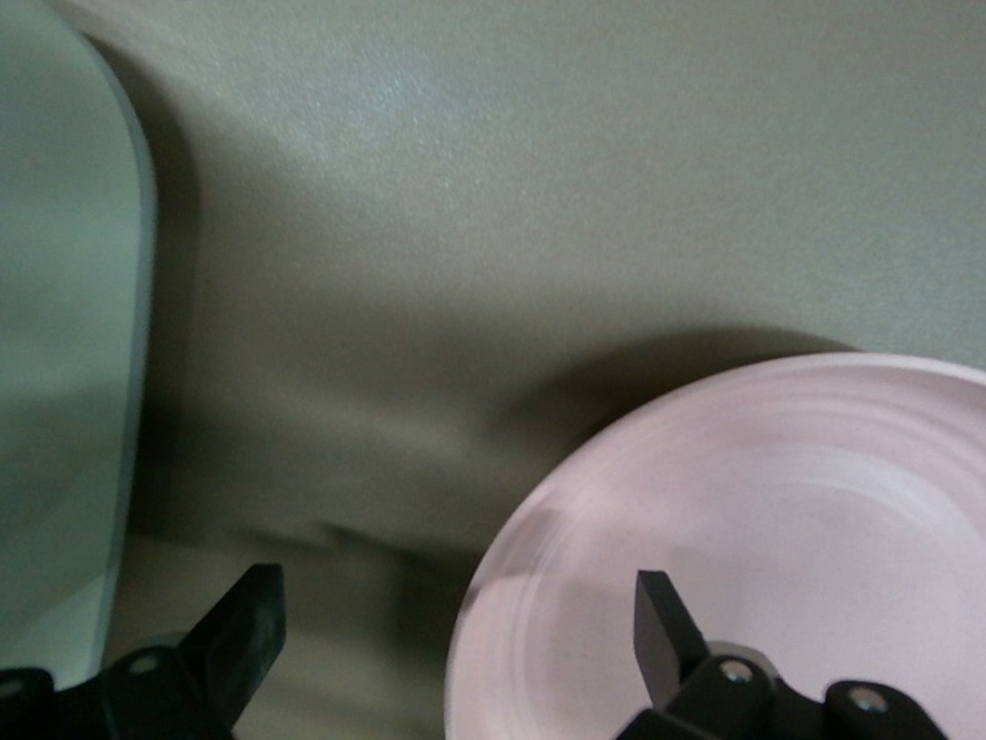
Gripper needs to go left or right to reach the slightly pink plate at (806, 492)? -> My answer: right.
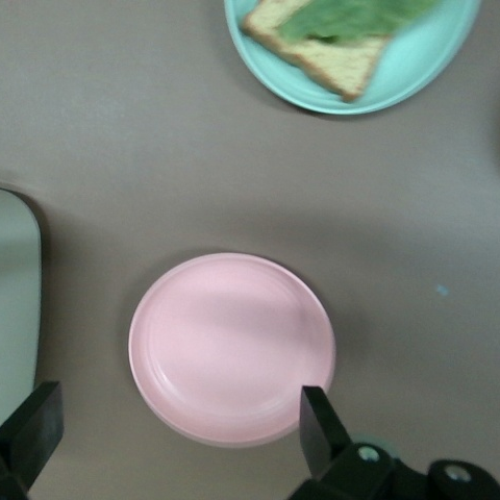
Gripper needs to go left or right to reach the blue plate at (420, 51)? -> My answer: right.
